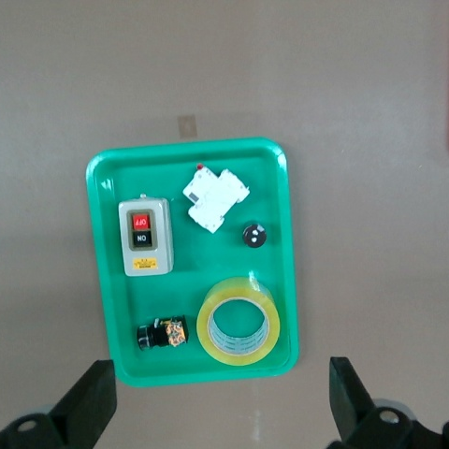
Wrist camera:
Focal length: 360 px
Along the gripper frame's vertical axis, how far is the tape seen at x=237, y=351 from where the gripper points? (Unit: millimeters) Down: 133 millimeters
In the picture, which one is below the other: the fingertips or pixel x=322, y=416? Pixel x=322, y=416
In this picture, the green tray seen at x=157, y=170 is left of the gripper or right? Left
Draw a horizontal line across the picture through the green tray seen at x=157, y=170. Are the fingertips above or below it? Below
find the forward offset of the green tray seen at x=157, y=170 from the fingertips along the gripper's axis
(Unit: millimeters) 336 millimeters
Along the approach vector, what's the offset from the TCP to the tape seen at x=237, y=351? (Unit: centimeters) 31.8 centimeters
